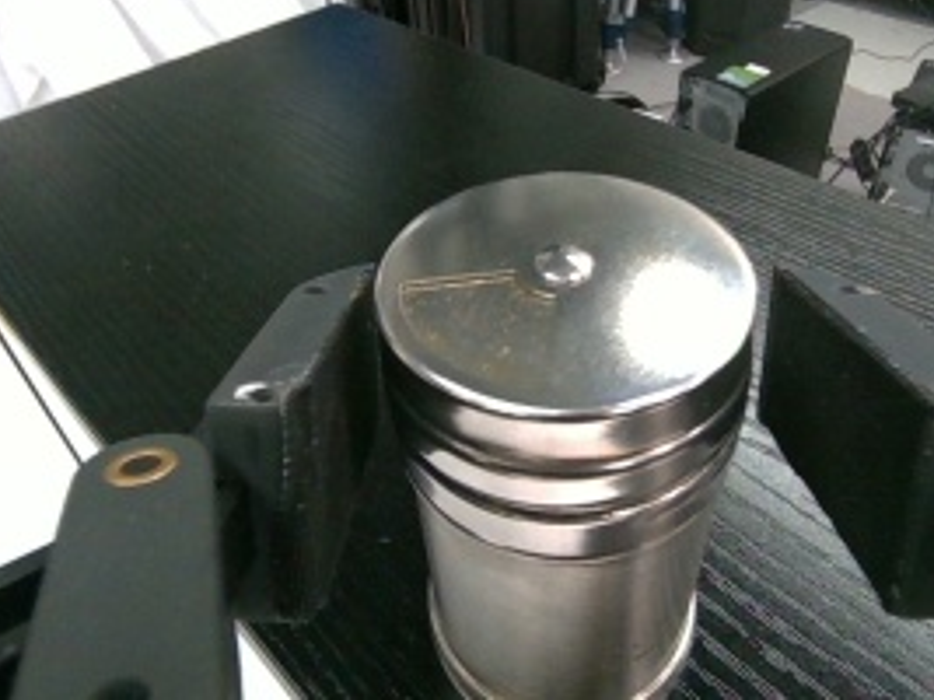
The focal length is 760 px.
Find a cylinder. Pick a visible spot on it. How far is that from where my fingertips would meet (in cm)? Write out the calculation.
Where the fingertips would meet: pixel (563, 336), depth ≈ 11.2 cm
Cylinder: pixel (568, 288), depth ≈ 7.7 cm
Ahead = object depth - fingertip depth = 7.7 - 11.2 = -3.5 cm
Right of the fingertips ≈ -0.2 cm
Down from the fingertips ≈ -0.7 cm
Straight-line distance = √(ahead² + right² + down²) = √((-3.5)² + (-0.2)² + (-0.7)²) = 3.6 cm
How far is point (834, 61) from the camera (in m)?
1.64
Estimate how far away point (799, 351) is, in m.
0.09
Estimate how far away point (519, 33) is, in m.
2.01
